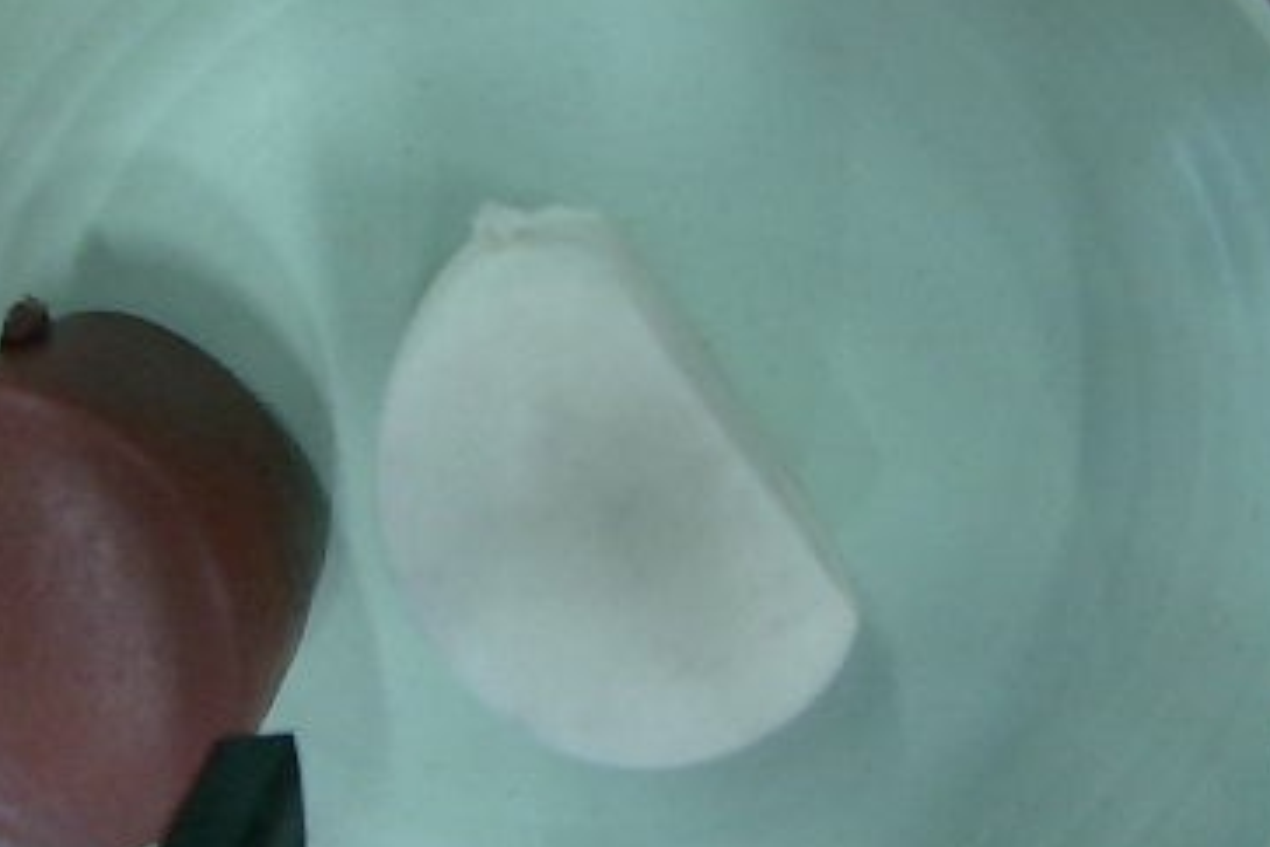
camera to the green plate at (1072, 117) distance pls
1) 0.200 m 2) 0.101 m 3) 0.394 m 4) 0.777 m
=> 1) 0.200 m
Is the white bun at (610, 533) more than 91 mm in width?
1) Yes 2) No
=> 2) No
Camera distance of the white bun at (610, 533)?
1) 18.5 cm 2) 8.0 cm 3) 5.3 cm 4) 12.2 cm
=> 1) 18.5 cm
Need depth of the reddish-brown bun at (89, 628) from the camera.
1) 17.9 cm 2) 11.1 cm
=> 1) 17.9 cm
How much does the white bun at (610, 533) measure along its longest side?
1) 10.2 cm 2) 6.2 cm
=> 2) 6.2 cm
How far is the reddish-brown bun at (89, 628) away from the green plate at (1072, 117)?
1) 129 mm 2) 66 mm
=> 1) 129 mm
